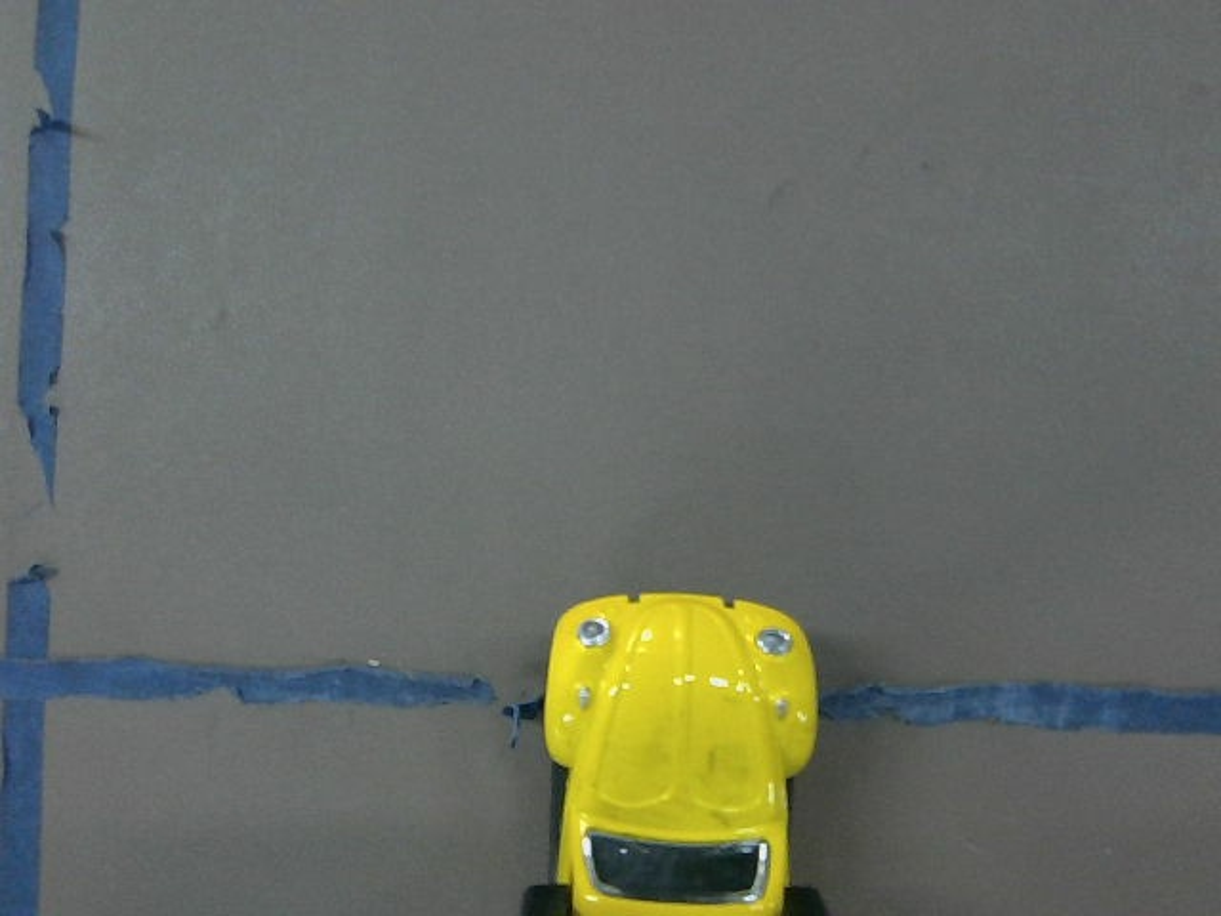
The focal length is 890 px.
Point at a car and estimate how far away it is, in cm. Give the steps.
Location: (680, 707)
Edges: (550, 754), (811, 754)
Size in pixels = 811 − 550 = 261 px
Real size ≈ 4.4 cm
Distance from the camera = focal length × real size / size in pixels = 890 × 4.4 / 261 = 15.0 cm
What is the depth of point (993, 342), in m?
0.187
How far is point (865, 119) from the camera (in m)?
0.192
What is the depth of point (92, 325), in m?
0.201
